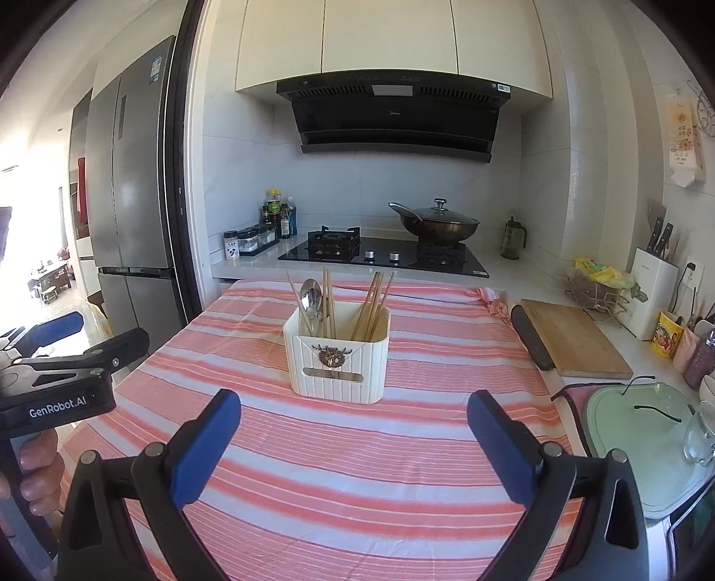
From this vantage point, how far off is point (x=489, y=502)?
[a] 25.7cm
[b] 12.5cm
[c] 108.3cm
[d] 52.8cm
[a] 25.7cm

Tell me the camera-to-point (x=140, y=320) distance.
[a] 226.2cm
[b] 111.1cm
[b] 111.1cm

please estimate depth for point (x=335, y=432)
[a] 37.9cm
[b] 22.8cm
[a] 37.9cm

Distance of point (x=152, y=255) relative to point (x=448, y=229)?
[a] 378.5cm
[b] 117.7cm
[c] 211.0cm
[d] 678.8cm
[b] 117.7cm

